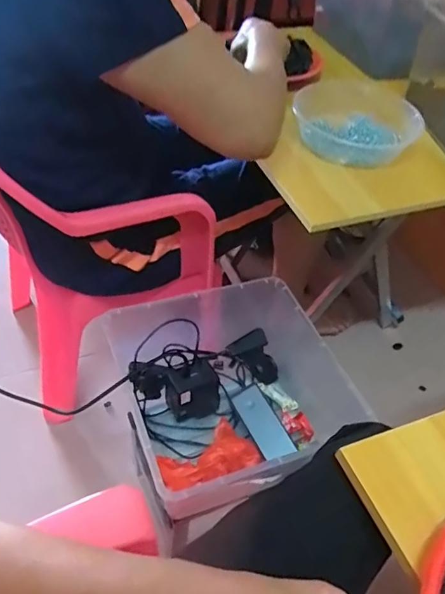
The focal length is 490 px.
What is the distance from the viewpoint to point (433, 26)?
804 mm

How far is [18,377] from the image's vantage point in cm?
108.2

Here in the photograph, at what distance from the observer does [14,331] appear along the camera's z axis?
121.4cm

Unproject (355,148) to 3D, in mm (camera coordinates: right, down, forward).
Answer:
(199, -220, 754)

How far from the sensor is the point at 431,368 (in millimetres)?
1217

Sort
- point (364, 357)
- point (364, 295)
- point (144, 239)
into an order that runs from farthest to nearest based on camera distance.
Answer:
point (364, 295)
point (364, 357)
point (144, 239)

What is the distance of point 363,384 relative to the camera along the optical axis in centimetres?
126.1

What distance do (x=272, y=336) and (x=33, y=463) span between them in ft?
3.259

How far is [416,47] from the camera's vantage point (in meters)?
0.845

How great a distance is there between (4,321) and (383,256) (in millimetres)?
910

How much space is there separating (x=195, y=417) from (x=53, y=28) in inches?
21.72

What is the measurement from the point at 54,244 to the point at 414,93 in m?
0.671

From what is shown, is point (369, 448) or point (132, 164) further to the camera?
point (132, 164)

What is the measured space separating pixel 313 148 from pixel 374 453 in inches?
18.12

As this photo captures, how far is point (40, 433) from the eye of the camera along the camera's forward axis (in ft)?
4.704

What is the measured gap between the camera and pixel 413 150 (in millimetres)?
737

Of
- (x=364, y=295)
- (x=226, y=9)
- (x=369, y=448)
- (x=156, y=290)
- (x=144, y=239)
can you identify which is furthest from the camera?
(x=226, y=9)

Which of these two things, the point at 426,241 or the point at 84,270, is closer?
the point at 84,270

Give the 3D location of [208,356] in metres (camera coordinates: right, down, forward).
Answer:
(-0.024, 0.103, 0.850)

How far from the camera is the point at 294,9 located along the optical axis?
141.8cm

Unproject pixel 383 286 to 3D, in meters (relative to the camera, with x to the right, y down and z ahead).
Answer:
(0.371, -0.024, 1.143)

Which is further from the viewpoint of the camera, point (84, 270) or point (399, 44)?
point (399, 44)

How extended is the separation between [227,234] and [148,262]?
15.1cm
